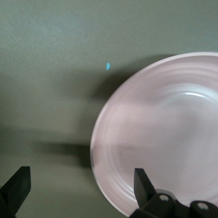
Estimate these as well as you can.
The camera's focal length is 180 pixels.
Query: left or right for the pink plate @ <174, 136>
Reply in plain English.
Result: Right, I think.
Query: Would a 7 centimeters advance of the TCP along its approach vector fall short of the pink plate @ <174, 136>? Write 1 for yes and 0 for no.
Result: 0
